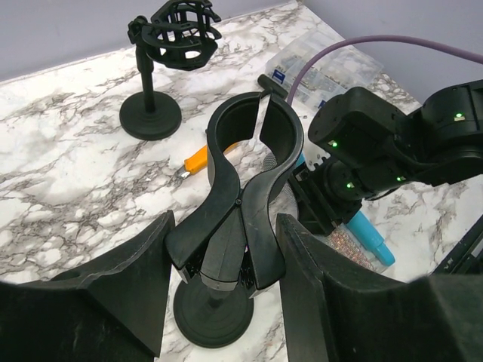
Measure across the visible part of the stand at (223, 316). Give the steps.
Real size ≈ 10.6 cm
Edges: (173, 305), (250, 322)
Size in pixels = √((250 − 173)² + (322 − 305)²) = 79 px
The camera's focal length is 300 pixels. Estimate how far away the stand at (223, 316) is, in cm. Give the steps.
Depth = focal length × real size / size in pixels = 300 × 10.6 / 79 = 40.3 cm
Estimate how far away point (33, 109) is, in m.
0.511
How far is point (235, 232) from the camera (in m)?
0.123
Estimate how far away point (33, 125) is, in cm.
49.6
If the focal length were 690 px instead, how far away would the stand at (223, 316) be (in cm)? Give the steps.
Depth = focal length × real size / size in pixels = 690 × 10.6 / 79 = 92.6 cm
